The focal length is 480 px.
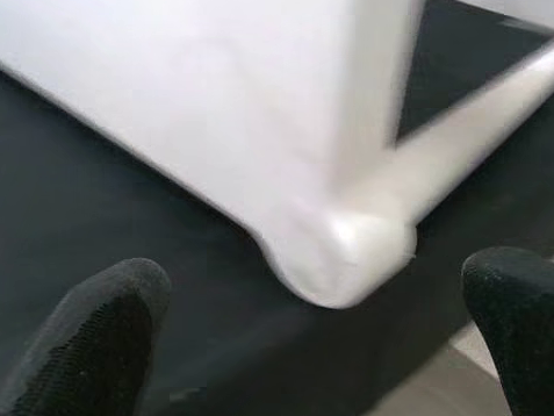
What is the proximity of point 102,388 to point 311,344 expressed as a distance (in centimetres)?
16.2

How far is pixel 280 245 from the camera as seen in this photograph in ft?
0.729

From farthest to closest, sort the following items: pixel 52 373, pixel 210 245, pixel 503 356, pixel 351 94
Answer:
1. pixel 210 245
2. pixel 351 94
3. pixel 503 356
4. pixel 52 373

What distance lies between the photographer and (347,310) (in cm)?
22.9

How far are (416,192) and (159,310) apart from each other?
0.168 meters

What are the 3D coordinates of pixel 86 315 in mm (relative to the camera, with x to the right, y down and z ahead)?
(-30, 17, 74)

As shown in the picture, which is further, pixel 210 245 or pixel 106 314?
pixel 210 245

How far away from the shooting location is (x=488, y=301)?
0.091 m

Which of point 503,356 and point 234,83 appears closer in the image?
point 503,356

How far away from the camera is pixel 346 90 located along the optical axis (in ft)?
0.555

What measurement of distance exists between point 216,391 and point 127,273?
119 mm

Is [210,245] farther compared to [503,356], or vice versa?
[210,245]

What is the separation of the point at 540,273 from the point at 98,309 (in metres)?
0.075

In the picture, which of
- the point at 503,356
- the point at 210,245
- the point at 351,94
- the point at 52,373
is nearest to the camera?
the point at 52,373

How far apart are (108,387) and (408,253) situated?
0.187m

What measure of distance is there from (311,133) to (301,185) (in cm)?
2.5

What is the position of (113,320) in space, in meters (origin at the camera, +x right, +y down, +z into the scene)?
(-0.027, 0.018, 0.077)

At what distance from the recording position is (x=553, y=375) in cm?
7.2

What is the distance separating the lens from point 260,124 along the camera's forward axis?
0.199m

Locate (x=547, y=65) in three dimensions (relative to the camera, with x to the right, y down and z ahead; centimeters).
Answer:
(22.6, -11.9, 39.3)

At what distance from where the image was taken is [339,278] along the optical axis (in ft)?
0.682

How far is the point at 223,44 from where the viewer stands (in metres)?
0.193

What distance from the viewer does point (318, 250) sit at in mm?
209
